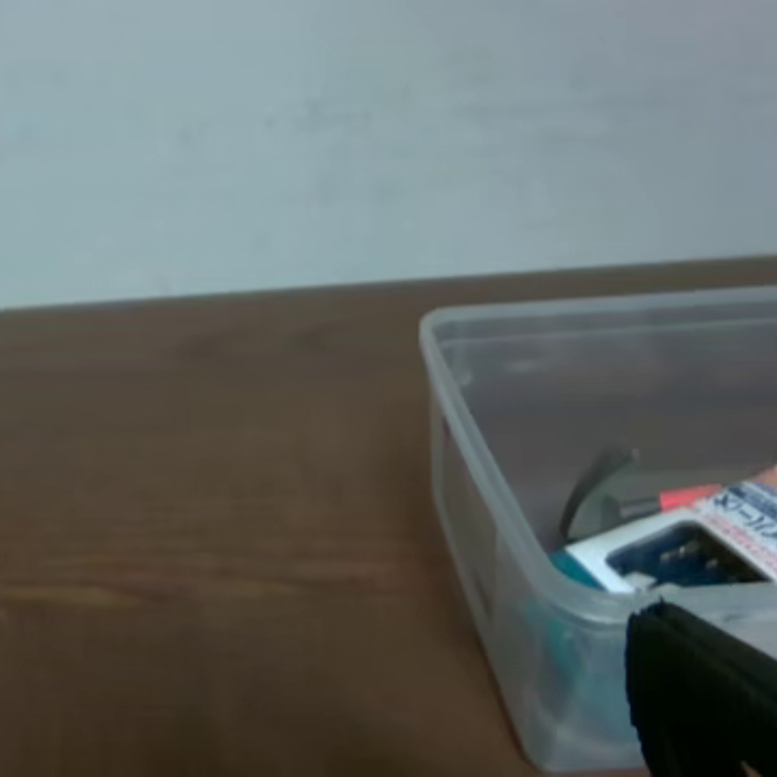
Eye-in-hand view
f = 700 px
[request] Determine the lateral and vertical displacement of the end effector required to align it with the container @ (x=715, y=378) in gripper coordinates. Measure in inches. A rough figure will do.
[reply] 9 in right / 3 in down
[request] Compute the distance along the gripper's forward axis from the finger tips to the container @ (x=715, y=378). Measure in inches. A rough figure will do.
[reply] about 10 in
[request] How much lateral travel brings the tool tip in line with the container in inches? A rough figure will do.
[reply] 9 in right
